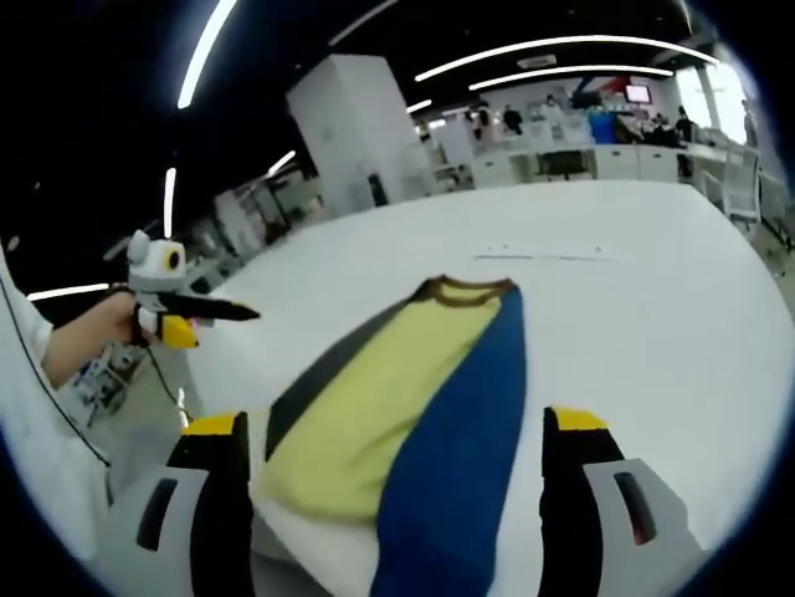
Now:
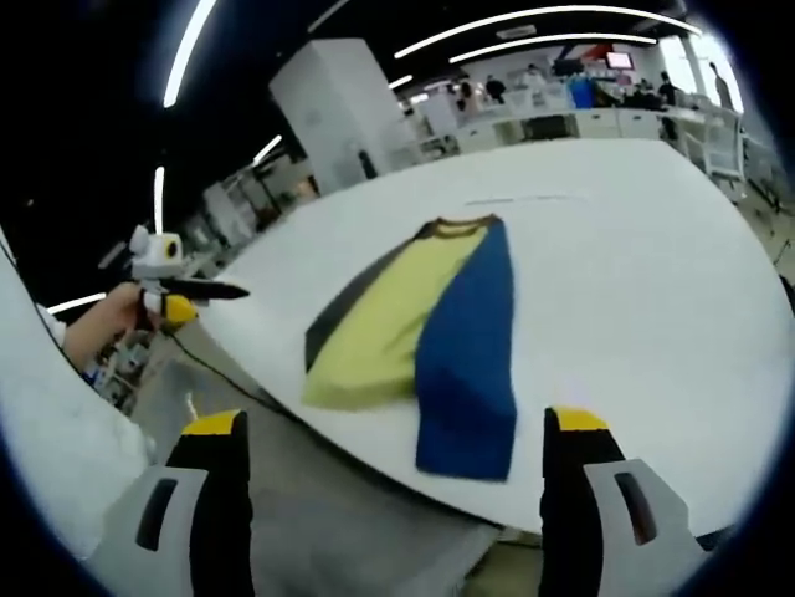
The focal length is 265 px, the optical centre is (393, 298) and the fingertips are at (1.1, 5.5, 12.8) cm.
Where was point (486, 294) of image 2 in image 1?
[490, 395]
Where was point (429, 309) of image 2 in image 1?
[413, 414]
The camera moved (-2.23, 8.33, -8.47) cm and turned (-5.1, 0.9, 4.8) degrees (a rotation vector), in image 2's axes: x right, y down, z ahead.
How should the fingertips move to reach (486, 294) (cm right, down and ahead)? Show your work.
Same point in image 1: (490, 395)
Lens distortion: too large to triangulate
Depth by eye ≈ 32.0 cm
Right of the camera ≈ 11.7 cm
Down from the camera ≈ -0.5 cm
Offset = (right, down, depth) - fingertips = (11.7, -0.5, 32.0) - (1.1, 5.5, 12.8) = (10.6, -6.0, 19.2) cm
Would closing now pinch that exact spot? no
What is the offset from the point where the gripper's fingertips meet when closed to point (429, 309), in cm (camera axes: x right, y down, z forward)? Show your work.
Same point in image 1: (413, 414)
Lens distortion: too large to triangulate
Depth by eye ≈ 35.9 cm
Right of the camera = (x - centre x) × depth / focal length = (429 - 393) × 35.9 / 265 = 4.9 cm
Down from the camera = (y - centre y) × depth / focal length = (309 - 298) × 35.9 / 265 = 1.5 cm
Offset = (right, down, depth) - fingertips = (4.9, 1.5, 35.9) - (1.1, 5.5, 12.8) = (3.8, -4.0, 23.1) cm
Would closing now pinch that exact spot? no
